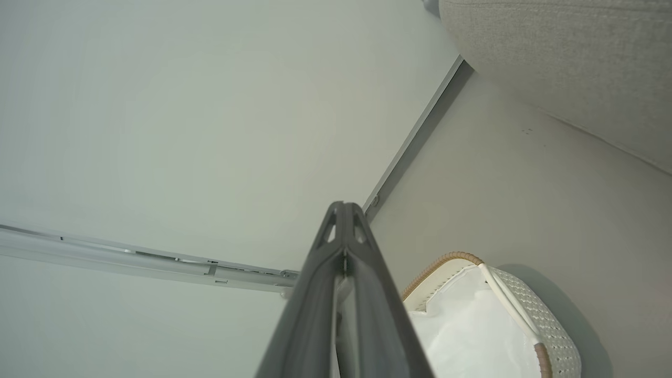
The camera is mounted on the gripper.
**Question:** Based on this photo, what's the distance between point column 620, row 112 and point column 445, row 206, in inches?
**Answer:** approx 18.7 in

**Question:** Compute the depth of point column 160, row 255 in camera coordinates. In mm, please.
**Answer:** Estimated at 866 mm.

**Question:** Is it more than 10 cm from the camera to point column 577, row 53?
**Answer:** yes

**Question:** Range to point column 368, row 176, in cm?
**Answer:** Point column 368, row 176 sits about 81.8 cm away.

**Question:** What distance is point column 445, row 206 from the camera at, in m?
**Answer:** Point column 445, row 206 sits about 0.655 m away.

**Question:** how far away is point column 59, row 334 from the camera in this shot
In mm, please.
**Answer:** 552 mm, roughly.

